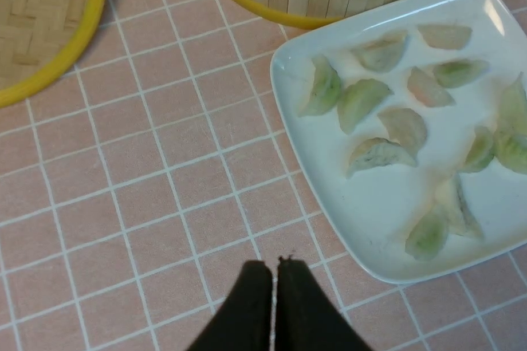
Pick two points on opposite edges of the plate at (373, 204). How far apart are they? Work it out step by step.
Actual size ~ 23.5 cm
Edge pixels: (382, 6), (496, 256)
Size in the image = sqrt((496 - 382)**2 + (256 - 6)**2) = 275 px
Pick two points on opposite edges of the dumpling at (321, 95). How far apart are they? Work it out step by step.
Actual size ~ 4.5 cm
Edge pixels: (317, 115), (329, 63)
Size in the image = sqrt((329 - 317)**2 + (115 - 63)**2) = 53 px
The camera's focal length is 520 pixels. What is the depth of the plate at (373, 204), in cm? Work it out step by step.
Depth = focal length * actual size / size in the image = 520 * 23.5 / 275 = 44.4 cm
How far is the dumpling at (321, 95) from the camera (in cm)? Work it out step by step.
Depth = focal length * actual size / size in the image = 520 * 4.5 / 53 = 44.2 cm
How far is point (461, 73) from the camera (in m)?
0.454
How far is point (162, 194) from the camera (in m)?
0.425
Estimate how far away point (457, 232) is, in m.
0.406
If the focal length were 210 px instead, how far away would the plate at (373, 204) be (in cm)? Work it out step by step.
Depth = focal length * actual size / size in the image = 210 * 23.5 / 275 = 17.9 cm
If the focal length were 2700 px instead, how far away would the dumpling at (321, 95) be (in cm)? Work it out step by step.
Depth = focal length * actual size / size in the image = 2700 * 4.5 / 53 = 229.2 cm
